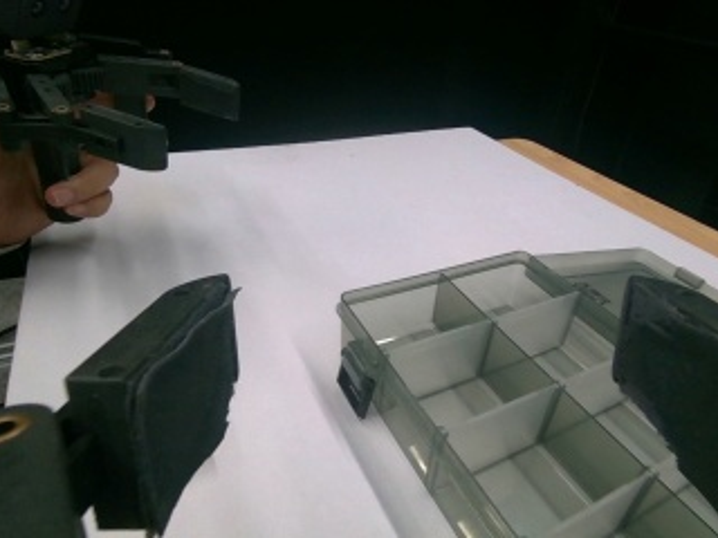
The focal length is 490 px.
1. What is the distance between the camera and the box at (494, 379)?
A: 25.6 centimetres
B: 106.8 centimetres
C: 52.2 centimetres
A
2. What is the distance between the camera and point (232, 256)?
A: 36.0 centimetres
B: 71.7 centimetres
A
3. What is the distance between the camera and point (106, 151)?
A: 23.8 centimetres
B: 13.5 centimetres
A
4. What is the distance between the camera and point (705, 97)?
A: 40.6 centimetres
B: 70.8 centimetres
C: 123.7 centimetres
C
